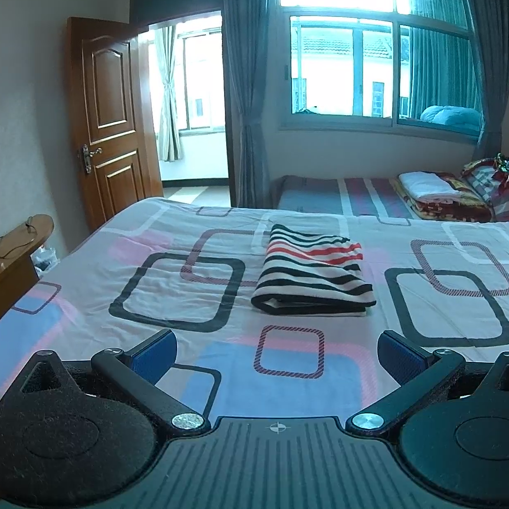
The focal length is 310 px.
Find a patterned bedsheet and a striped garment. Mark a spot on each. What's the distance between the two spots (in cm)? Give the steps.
Patterned bedsheet: at (178, 266), depth ~ 70.0 cm
Striped garment: at (311, 274), depth ~ 61.9 cm
Difference across the image ~ 30.2 cm
Depth difference = 70.0 - 61.9 = 8.1 cm
Distance = sqrt(difference across the image**2 + depth difference**2) = sqrt(30.2**2 + 8.1**2) = 31.3 cm
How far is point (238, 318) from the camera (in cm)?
55.4
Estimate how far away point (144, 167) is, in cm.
228.0
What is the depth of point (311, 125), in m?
2.110
